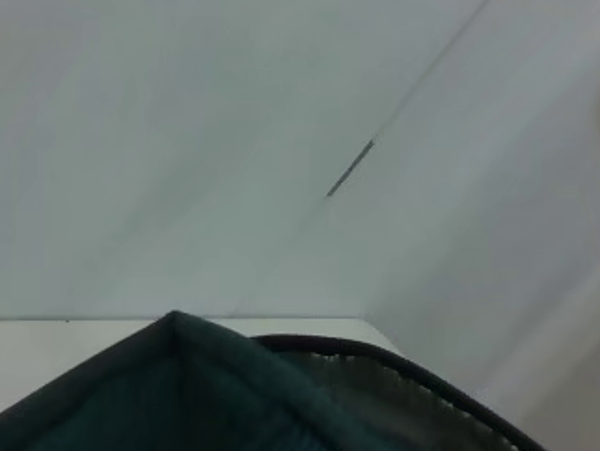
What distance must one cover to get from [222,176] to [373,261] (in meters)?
0.259

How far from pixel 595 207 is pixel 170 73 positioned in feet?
2.313

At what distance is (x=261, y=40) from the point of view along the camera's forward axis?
511 millimetres

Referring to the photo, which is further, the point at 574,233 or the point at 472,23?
the point at 574,233

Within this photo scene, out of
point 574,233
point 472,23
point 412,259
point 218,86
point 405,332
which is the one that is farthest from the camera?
point 574,233

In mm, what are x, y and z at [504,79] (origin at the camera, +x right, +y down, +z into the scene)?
(128, -92, 732)

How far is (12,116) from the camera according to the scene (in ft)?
1.411

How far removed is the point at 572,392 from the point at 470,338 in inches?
24.61

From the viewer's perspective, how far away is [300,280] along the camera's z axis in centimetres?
74.8

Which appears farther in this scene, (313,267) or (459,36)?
(313,267)

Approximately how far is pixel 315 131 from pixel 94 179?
15.2 cm

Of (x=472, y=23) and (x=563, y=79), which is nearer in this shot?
(x=472, y=23)

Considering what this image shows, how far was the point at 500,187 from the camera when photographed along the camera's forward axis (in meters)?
0.875

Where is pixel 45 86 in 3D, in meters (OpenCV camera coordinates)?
(-0.098, -0.054, 0.431)

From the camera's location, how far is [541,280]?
115.8cm

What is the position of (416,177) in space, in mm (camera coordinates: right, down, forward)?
(76, -31, 753)

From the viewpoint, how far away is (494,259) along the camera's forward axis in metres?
1.005

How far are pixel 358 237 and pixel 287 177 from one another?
14.5 cm

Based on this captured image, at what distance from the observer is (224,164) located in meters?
0.569

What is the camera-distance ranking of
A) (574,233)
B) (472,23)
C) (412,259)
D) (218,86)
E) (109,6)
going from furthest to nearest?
(574,233)
(412,259)
(472,23)
(218,86)
(109,6)

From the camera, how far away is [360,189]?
705mm

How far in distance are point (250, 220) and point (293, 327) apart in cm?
17.1

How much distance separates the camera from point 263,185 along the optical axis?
2.014ft
